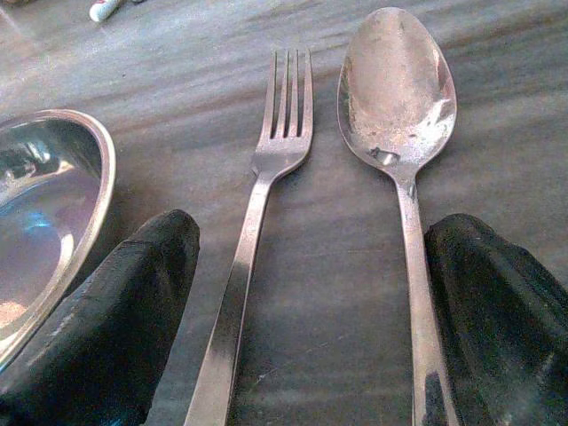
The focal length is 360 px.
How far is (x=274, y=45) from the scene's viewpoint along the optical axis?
18.2cm

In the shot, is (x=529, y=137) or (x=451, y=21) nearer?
(x=529, y=137)

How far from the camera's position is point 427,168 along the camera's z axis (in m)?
0.112

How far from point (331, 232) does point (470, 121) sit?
60mm

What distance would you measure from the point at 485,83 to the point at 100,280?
0.434 feet

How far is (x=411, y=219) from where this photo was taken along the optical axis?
102mm

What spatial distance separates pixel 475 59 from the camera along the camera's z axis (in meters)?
0.132

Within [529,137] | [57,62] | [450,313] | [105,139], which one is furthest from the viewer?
[57,62]

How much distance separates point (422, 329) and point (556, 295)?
3.1 cm

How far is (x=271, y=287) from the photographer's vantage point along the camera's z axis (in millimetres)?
104

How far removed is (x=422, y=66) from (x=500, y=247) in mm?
72

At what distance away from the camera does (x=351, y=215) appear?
0.111m

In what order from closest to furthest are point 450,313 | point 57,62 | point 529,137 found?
point 450,313, point 529,137, point 57,62

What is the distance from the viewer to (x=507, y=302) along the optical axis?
0.216 ft

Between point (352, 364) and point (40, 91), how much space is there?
0.268 metres

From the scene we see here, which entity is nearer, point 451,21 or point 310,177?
point 310,177

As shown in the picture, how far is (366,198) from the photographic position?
112 mm

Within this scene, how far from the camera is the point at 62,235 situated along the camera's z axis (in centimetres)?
14.1

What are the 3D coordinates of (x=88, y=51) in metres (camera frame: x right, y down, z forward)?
(-0.142, -0.114, 0.259)

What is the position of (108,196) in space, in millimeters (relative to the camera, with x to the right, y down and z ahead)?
(-55, -3, 112)

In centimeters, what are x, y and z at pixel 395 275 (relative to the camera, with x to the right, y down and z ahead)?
(3.0, 1.8, 9.6)

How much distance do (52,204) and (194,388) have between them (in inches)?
4.13

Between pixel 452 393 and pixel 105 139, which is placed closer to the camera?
pixel 452 393
